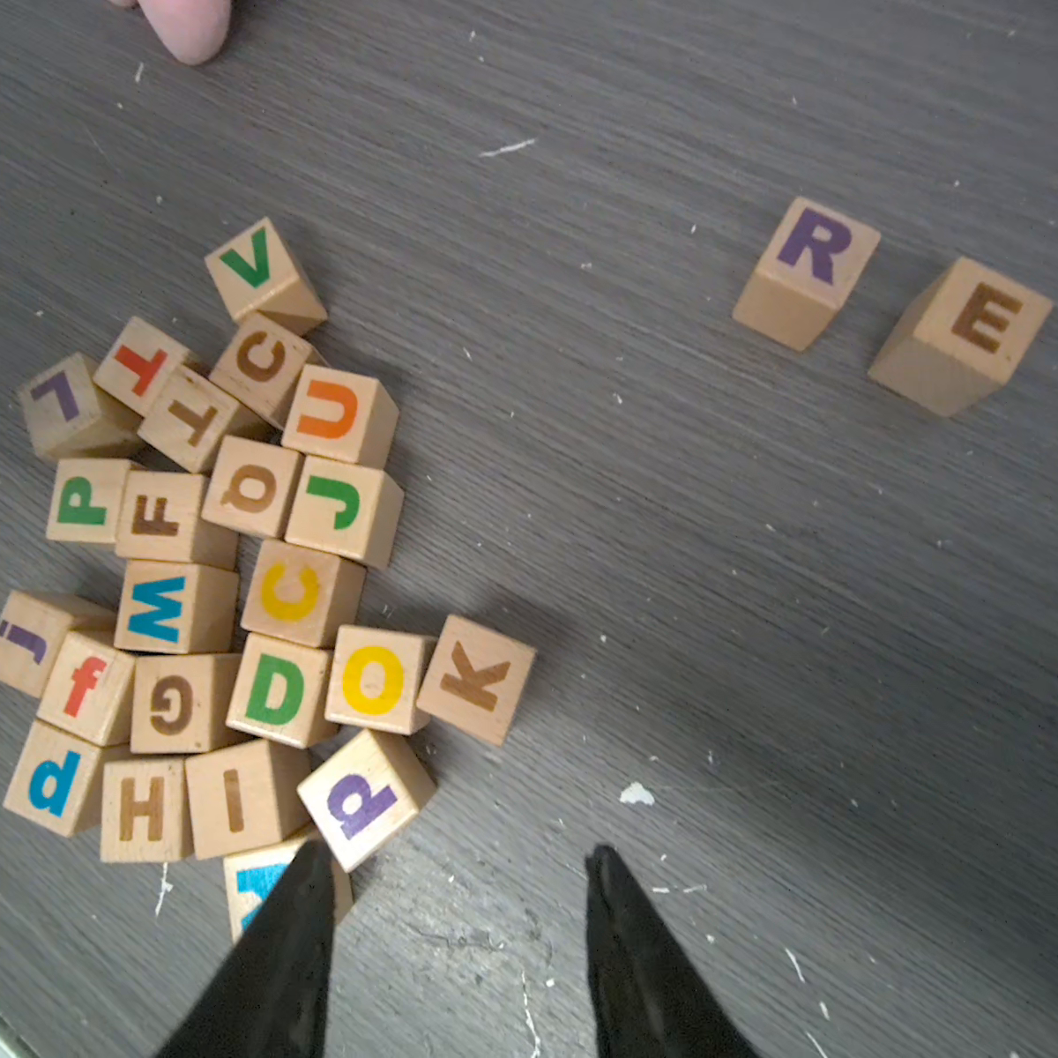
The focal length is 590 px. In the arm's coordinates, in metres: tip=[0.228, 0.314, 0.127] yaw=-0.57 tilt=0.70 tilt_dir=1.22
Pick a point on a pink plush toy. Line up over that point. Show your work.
Pink plush toy: at (200, 41)
Going straight down, the gripper lands at: (550, 765)
Error right in the picture ≈ -0.145 m
Error up in the picture ≈ 0.279 m
Picture right, in the arm's axes = (cos(yaw), sin(yaw)) = (cos(-0.57), sin(-0.57)) = (0.842, -0.540)
Picture up, in the arm's axes = (-sin(yaw), cos(yaw)) = (0.540, 0.842)
Move = error right · picture right + error up · picture up = -0.145 · (0.842, -0.540) + 0.279 · (0.540, 0.842) = (0.029, 0.313) m
Target = tip + move = (0.228, 0.314) + (0.029, 0.313) = (0.257, 0.627) m
Length of the move = √(0.029² + 0.313²) = 0.314 m
Lined up to begin with (within 0.02 m)? 0.314 ≥ 0.02, so no
